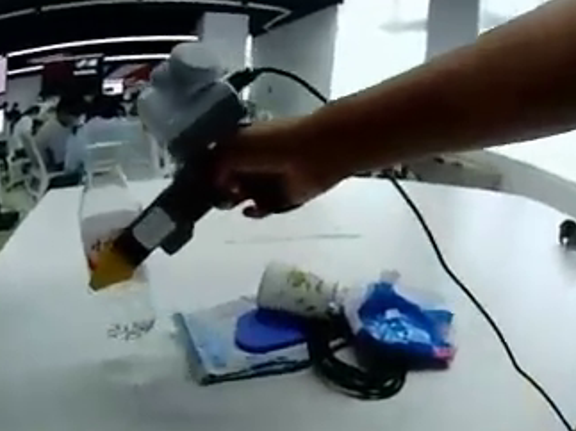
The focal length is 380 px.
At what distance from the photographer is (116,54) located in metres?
5.750

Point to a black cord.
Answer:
(477, 305)

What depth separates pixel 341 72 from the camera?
461.1 cm

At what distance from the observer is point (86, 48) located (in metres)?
5.428

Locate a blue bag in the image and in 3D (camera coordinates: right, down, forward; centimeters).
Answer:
(402, 325), at (13.0, 11.8, 39.8)

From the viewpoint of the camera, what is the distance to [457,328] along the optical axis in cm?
47.1

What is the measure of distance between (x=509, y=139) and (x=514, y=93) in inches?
1.34

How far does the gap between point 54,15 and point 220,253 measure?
6067mm

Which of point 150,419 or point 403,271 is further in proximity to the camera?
point 403,271

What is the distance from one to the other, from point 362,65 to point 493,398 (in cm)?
443.5

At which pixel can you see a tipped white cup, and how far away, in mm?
(298, 291), 414 mm

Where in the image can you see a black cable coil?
(359,367)

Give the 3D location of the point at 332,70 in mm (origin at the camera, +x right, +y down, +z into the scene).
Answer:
(608, -1969, 4797)

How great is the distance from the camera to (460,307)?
0.534 meters

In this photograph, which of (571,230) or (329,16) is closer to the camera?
(571,230)

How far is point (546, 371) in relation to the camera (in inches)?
15.15

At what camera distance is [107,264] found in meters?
0.266

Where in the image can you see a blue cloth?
[222, 342]

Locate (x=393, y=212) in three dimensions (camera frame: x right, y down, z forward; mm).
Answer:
(288, -14, 1013)

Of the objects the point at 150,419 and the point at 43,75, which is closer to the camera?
the point at 150,419

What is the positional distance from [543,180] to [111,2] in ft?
17.996

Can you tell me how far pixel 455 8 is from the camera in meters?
2.769
